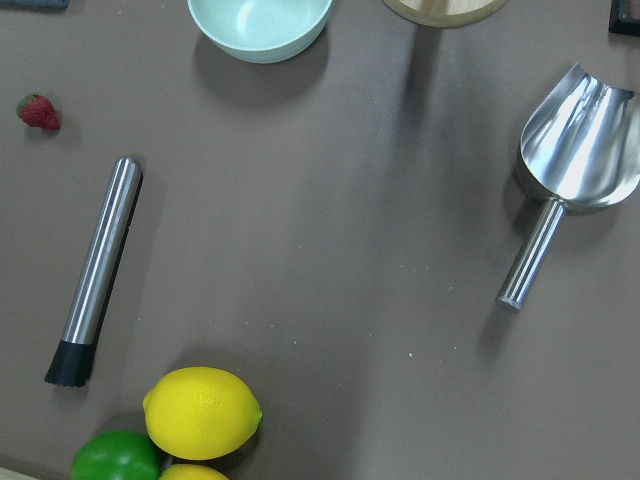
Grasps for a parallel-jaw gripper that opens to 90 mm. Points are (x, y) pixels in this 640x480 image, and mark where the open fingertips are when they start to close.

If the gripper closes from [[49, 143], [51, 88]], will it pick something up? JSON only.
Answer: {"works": true}

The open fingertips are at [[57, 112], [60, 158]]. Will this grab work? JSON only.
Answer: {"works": false, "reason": "finger_hits_object"}

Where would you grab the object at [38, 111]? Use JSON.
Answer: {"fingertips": [[27, 136], [60, 96]]}

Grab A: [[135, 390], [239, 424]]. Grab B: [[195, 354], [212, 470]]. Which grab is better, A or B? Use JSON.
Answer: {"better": "B", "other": "finger_hits_object"}

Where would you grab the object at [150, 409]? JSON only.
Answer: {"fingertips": [[201, 470], [207, 354]]}

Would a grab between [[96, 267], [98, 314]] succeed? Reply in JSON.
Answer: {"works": false, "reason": "too_narrow"}

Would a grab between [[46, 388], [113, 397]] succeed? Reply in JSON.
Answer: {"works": false, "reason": "off_balance"}

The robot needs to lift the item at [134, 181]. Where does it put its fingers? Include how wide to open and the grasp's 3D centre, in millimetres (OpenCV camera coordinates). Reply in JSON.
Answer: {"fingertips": [[81, 264], [127, 272]], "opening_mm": 45, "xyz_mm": [-196, 27, 419]}

